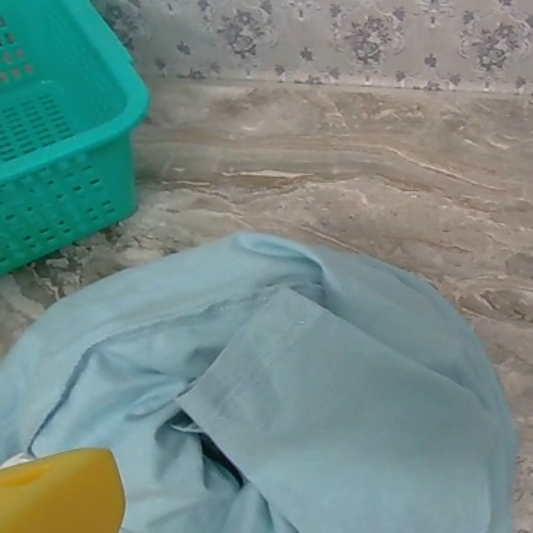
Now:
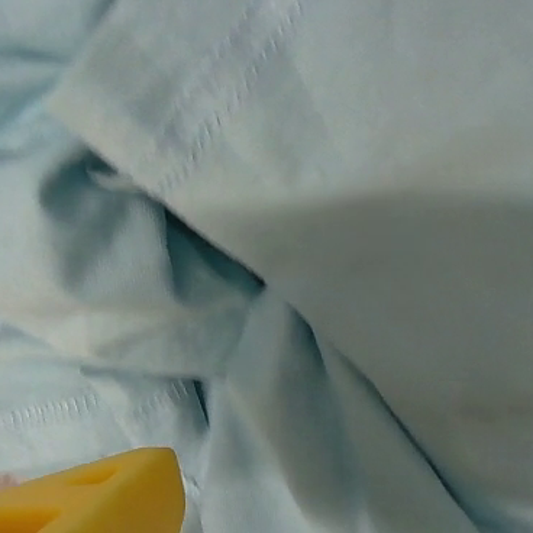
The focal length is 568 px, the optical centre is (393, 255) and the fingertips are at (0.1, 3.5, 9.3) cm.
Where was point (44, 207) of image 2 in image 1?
[155, 440]
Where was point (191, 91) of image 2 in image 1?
[233, 394]
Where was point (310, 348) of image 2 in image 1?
[267, 518]
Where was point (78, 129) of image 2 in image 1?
[187, 407]
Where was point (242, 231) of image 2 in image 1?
[244, 449]
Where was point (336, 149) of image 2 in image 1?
[285, 416]
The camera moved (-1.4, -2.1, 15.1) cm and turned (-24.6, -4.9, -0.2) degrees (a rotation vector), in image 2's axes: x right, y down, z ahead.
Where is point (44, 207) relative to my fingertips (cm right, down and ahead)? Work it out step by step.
Same point in image 1: (155, 440)
Lens distortion: small
Without the rotation = (155, 440) rotated by (24.6, 4.9, 0.2) degrees = (219, 187)
Parallax in x = 219 - 44 = 175 px
Pixels from centre = 219 - 393 = -174 px
Depth = (focal length * move right - pixels from centre * move ahead) / parallax = (568 * (-1.4) - (-174) * 15.1) / 175 = (-795.2 - (-2627.4)) / 175 = 1832.2 / 175 = 10.5 cm
Right of the camera = (x - centre x) * depth / focal length = (44 - 393) * 10.5 / 568 = -6.5 cm
Down from the camera = (y - centre y) * depth / focal length = (207 - 255) * 10.5 / 568 = -0.9 cm
Offset = (right, down, depth) - fingertips = (-6.5, -0.9, 10.5) - (0.1, 3.5, 9.3) = (-6.6, -4.4, 1.2) cm
Between the fingers? no
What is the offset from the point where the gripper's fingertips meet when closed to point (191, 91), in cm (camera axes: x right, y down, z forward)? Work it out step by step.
Same point in image 1: (233, 394)
Lens distortion: small
Without the rotation = (233, 394) rotated by (24.6, 4.9, 0.2) degrees = (286, 145)
Parallax in x = 286 - 191 = 95 px
Pixels from centre = 286 - 393 = -107 px
Depth = (focal length * move right - pixels from centre * move ahead) / parallax = (568 * (-1.4) - (-107) * 15.1) / 95 = (-795.2 - (-1615.7)) / 95 = 820.5 / 95 = 8.6 cm
Right of the camera = (x - centre x) * depth / focal length = (191 - 393) * 8.6 / 568 = -3.1 cm
Down from the camera = (y - centre y) * depth / focal length = (91 - 255) * 8.6 / 568 = -2.5 cm
Offset = (right, down, depth) - fingertips = (-3.1, -2.5, 8.6) - (0.1, 3.5, 9.3) = (-3.2, -6.0, -0.7) cm
Between the fingers? no
